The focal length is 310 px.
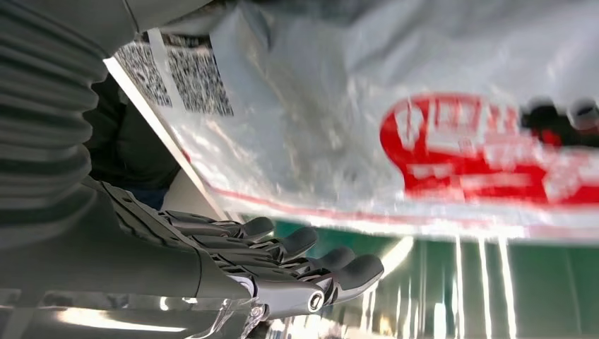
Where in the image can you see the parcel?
(395, 106)

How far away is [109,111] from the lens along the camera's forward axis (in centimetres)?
69.8

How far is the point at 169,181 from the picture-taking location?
0.866 metres

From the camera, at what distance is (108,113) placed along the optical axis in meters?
0.697

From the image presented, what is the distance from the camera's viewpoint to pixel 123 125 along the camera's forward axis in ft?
2.405

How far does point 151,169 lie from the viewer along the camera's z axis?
0.791 metres
